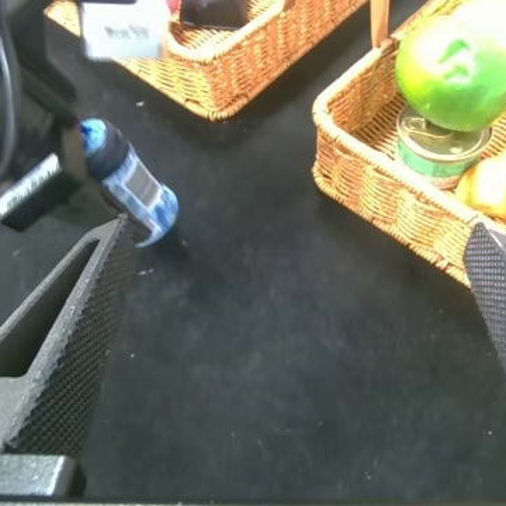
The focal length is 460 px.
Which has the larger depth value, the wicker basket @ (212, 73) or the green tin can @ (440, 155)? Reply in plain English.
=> The wicker basket is more distant.
